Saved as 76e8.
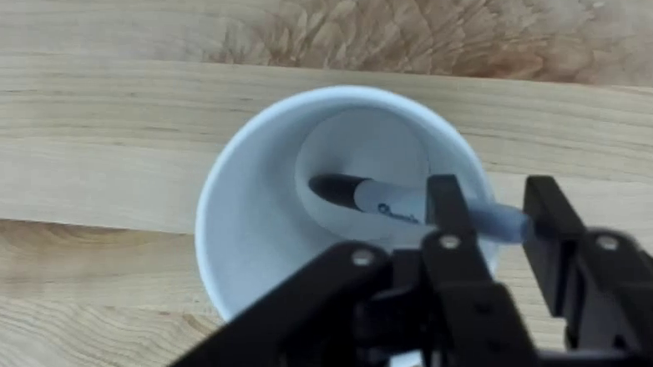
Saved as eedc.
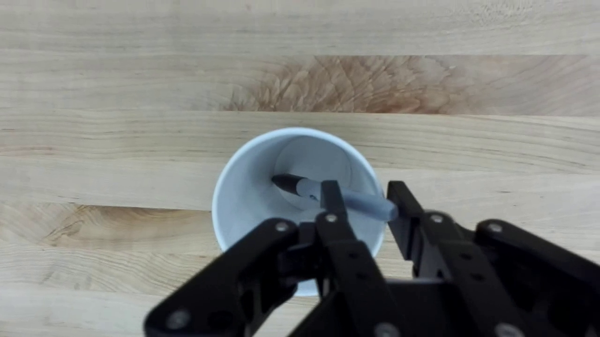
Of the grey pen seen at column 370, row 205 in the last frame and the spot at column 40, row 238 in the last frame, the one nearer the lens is the grey pen seen at column 370, row 205 in the last frame.
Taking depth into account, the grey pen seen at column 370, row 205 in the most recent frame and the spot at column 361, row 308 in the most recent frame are 8.8cm apart.
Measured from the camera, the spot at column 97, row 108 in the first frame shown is 30.8cm away.
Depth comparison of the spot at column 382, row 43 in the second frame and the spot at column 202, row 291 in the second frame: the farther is the spot at column 382, row 43 in the second frame.
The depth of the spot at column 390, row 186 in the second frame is 16.8cm.
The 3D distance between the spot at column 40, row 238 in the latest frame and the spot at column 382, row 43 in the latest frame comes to 34.8cm.
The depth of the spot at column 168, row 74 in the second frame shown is 27.5cm.
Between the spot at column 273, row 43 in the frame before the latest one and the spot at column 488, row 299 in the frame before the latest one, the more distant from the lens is the spot at column 273, row 43 in the frame before the latest one.
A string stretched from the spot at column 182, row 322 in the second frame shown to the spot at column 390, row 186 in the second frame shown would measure 11.7cm.
